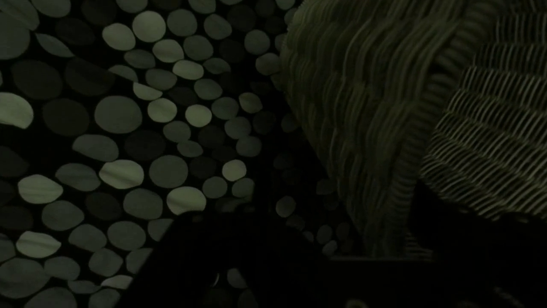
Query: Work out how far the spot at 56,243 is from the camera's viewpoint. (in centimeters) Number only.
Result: 37.1
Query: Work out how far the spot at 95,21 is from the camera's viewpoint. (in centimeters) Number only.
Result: 30.1
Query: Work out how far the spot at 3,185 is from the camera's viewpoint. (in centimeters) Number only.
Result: 33.5
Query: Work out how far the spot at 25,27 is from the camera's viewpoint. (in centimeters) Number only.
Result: 28.9
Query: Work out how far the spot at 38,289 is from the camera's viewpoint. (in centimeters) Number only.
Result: 38.6
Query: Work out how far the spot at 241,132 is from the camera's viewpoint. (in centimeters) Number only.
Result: 37.6
